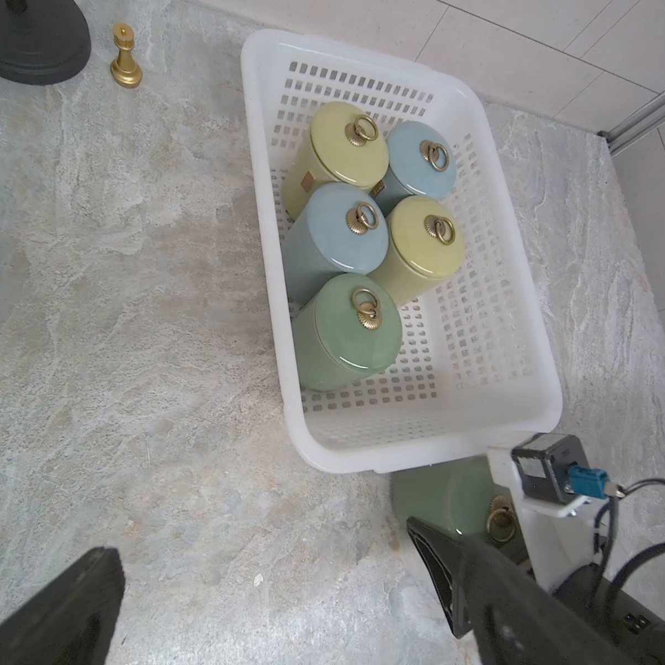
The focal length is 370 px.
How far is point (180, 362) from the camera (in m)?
0.329
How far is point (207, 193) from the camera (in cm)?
37.6
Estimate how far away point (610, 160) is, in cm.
65.7
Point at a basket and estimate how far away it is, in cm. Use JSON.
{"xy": [354, 457], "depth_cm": 25.2}
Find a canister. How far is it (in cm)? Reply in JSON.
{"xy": [448, 502], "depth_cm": 29.0}
